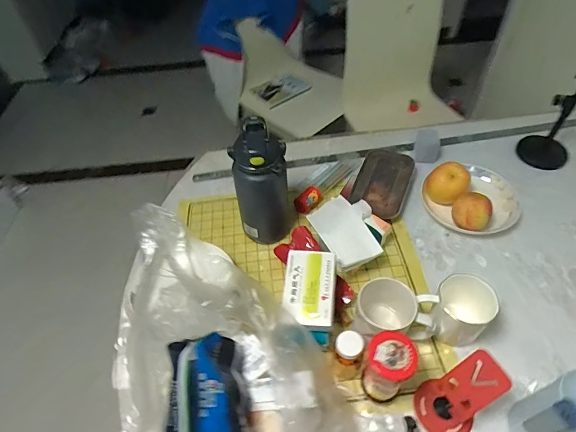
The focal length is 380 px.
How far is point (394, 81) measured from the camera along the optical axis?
161.4 cm

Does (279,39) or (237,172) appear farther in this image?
(279,39)

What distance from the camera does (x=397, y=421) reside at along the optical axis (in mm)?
585

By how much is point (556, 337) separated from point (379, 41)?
127.8cm

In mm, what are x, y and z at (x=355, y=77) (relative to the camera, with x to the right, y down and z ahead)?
(286, -586, 1600)

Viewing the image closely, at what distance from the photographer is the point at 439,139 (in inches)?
35.84

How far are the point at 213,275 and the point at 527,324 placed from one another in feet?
1.851

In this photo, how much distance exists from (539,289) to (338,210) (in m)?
0.403

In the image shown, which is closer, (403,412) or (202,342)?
(202,342)

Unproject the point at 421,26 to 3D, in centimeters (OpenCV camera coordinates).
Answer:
(53.1, -75.6, 151.1)

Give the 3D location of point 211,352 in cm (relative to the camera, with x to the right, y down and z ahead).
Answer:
(-9.7, 17.5, 48.4)

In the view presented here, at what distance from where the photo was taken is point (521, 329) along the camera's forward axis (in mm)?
676

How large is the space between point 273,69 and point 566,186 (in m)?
1.335

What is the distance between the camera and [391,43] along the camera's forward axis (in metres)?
1.546

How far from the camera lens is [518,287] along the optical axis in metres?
0.717

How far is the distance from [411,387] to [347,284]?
0.648 feet

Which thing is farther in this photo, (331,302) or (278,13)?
(278,13)

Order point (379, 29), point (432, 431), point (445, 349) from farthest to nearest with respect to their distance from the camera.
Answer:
point (379, 29) → point (445, 349) → point (432, 431)

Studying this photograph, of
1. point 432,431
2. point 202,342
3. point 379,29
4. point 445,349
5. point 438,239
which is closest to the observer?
point 202,342

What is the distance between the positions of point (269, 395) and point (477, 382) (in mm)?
282

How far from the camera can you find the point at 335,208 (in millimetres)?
791

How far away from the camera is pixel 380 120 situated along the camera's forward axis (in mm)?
1688

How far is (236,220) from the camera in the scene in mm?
866
